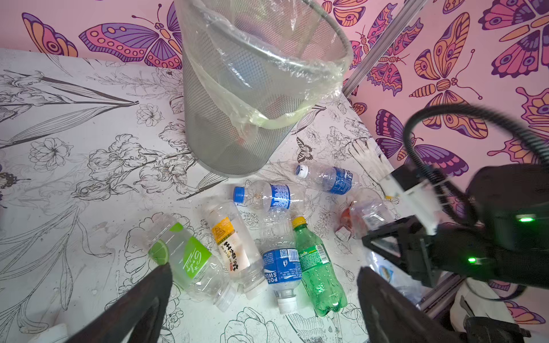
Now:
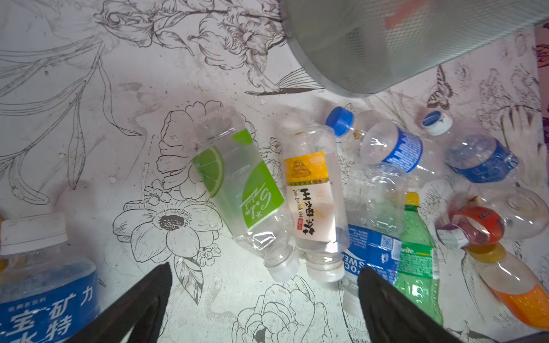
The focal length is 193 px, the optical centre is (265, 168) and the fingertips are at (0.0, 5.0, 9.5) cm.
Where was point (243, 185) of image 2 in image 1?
[182, 254]
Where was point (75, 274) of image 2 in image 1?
out of view
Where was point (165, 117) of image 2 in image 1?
[126, 235]
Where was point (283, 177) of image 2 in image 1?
[215, 242]
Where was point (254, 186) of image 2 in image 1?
[189, 252]
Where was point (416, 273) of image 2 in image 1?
[313, 265]
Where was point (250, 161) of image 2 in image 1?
[183, 239]
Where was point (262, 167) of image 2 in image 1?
[192, 240]
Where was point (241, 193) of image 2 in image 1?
[182, 260]
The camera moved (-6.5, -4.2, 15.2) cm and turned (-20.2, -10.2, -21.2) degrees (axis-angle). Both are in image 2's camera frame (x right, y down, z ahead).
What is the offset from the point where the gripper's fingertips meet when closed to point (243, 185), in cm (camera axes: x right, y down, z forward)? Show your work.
Same point in image 1: (182, 254)
Lens distortion: small, but non-square pixels can throw off triangulation
Estimated depth ≈ 16.5 cm
Right of the camera = (x - centre x) · depth / focal length = (243 - 265) · 16.5 / 193 = -1.9 cm
Down from the camera = (y - centre y) · depth / focal length = (185 - 168) · 16.5 / 193 = 1.5 cm
Offset = (right, down, depth) - fingertips = (-1.9, 1.5, 16.5) - (0.0, 5.0, 9.5) = (-1.9, -3.5, 7.0) cm
Would the fingertips close on that exact spot? no
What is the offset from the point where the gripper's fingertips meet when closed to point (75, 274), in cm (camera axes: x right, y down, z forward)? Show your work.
Same point in image 1: out of view, so can't triangulate
Estimated depth ≈ 13.5 cm
Right of the camera ≈ -13.3 cm
Down from the camera ≈ 7.0 cm
Offset = (right, down, depth) - fingertips = (-13.3, 7.0, 13.5) - (0.0, 5.0, 9.5) = (-13.3, 2.0, 4.0) cm
Would the fingertips close on that exact spot? no
